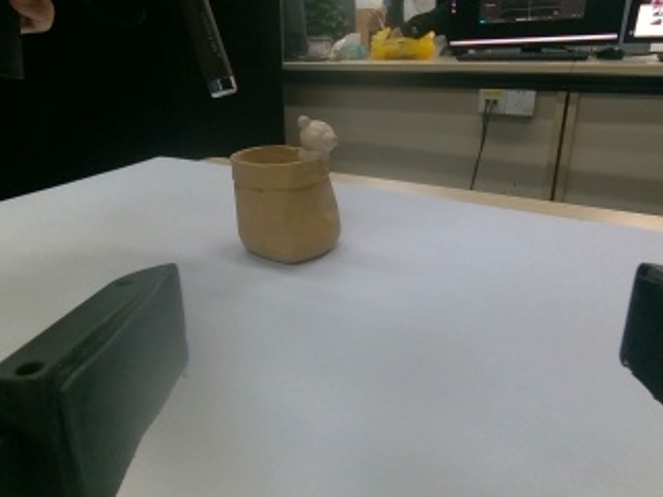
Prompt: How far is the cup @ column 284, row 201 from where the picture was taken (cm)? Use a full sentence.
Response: The camera sees the cup @ column 284, row 201 at a depth of 33.2cm.

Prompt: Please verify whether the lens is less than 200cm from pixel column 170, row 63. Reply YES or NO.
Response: YES

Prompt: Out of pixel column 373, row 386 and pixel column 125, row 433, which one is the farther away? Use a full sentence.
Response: Checking pixel column 373, row 386 against pixel column 125, row 433, the farther from the camera turns out to be pixel column 373, row 386.

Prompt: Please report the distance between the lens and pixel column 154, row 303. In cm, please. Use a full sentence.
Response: Measured from the camera, pixel column 154, row 303 is 7.9cm away.

